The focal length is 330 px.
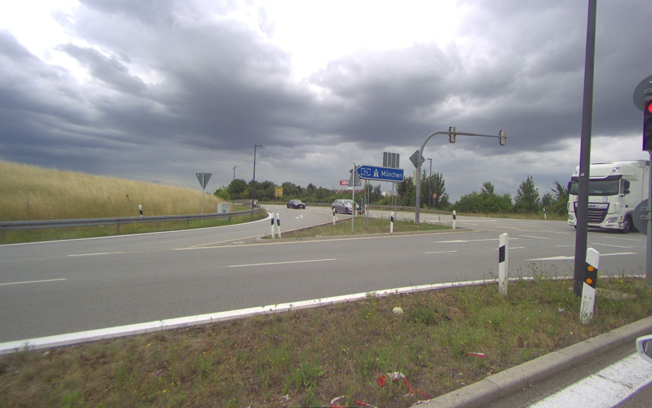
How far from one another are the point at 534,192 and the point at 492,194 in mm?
5032

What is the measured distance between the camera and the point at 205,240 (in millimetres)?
12293

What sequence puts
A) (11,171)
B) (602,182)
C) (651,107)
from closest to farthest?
(651,107) < (602,182) < (11,171)

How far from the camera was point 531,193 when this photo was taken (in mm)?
43178

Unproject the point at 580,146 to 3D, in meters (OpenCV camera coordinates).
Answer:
(3.98, -0.91, 5.28)

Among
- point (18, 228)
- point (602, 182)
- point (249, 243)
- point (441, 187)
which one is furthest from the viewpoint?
point (441, 187)

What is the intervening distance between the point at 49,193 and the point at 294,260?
19778mm

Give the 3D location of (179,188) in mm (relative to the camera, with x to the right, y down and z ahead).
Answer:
(-14378, -1699, 32325)

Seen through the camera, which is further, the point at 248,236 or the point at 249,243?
the point at 248,236

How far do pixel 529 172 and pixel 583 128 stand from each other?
4519 centimetres

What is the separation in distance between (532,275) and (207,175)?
1995cm

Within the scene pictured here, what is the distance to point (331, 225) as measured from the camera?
19.9 meters

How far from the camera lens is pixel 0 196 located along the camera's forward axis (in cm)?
1700

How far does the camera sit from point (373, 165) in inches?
760

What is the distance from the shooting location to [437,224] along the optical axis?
19281mm

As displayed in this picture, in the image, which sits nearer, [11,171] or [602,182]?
[602,182]

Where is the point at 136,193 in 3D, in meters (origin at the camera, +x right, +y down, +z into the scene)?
(-14.14, -0.89, 24.57)

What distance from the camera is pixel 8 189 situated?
823 inches

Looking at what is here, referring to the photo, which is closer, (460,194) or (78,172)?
(78,172)

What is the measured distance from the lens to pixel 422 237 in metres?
13.9

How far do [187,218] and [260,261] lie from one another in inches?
663

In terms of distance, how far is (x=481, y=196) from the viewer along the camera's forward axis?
45.1 metres

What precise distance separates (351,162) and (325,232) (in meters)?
3.55
